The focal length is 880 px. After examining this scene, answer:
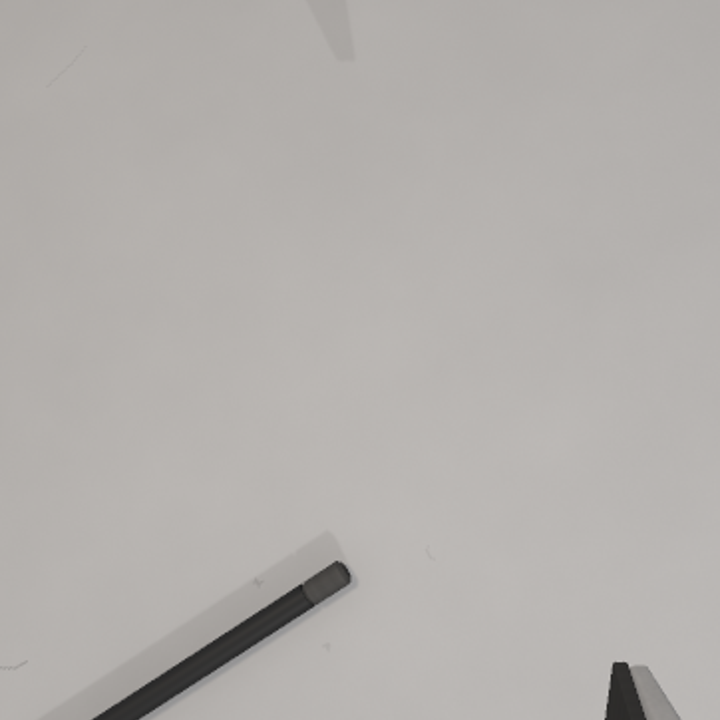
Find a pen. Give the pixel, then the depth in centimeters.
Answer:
(172, 683), 23.2 centimeters

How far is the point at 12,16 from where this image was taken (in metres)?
0.31

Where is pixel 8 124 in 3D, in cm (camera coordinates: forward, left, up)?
(30.1, 11.5, 7.7)

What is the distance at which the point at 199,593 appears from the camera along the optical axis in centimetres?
24.4

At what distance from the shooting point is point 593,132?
249mm

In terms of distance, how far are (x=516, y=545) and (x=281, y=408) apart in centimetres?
7.7

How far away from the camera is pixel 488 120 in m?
0.26

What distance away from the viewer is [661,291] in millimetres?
233

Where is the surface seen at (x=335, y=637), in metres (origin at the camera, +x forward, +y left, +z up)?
(0.231, 0.007, -0.075)

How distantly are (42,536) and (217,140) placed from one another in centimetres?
13.1

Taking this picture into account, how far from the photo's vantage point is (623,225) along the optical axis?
24.0cm

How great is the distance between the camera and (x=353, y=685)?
0.23 meters

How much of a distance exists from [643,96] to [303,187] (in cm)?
10.0

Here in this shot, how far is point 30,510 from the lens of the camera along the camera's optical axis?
0.26 m
